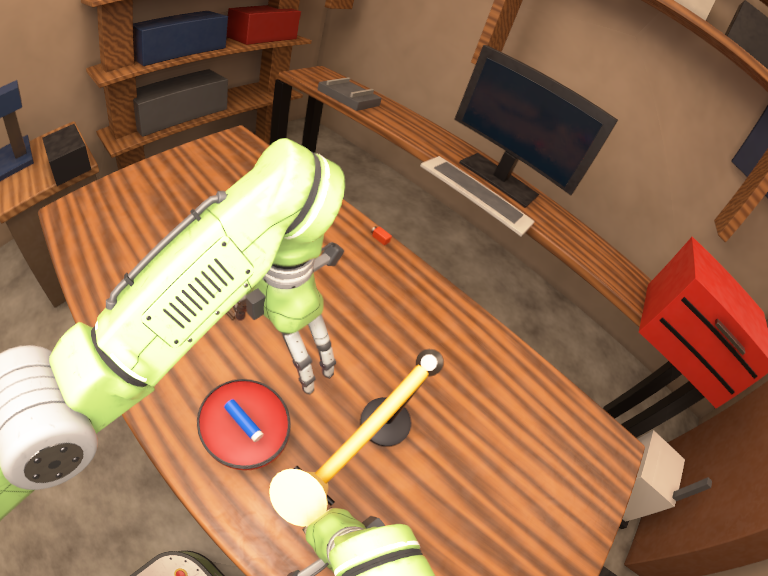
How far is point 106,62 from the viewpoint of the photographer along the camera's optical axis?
1363 mm

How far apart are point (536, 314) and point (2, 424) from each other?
2.52 metres

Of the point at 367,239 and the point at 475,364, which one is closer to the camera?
the point at 475,364

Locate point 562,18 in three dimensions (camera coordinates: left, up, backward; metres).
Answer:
(-1.025, 1.548, -1.571)

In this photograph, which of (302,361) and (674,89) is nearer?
(302,361)

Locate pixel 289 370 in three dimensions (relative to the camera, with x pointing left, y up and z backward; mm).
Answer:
(207, -181, -783)

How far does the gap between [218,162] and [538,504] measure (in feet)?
4.66

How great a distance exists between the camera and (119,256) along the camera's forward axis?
0.84 m

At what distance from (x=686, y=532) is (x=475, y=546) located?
1.50 meters

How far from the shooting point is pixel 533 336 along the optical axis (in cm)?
218.9

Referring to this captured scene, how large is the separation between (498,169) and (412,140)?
16.24 inches

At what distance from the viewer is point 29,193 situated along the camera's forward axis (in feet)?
3.46

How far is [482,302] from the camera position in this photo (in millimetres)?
2266

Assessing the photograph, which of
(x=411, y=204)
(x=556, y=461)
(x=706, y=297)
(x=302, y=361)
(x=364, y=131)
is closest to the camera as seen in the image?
(x=302, y=361)

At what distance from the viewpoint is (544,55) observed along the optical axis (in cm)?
177.3

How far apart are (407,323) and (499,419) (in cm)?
33.4

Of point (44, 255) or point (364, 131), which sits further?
point (364, 131)

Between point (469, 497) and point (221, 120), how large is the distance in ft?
9.83

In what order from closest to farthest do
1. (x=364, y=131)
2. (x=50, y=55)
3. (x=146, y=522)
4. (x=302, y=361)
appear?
1. (x=302, y=361)
2. (x=146, y=522)
3. (x=50, y=55)
4. (x=364, y=131)

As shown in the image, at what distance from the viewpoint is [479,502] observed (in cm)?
68.3

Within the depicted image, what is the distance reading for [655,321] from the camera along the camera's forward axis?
1.10m

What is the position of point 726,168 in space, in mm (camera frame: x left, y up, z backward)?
(-1894, 661, -1361)

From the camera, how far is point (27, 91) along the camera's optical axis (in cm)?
119.6
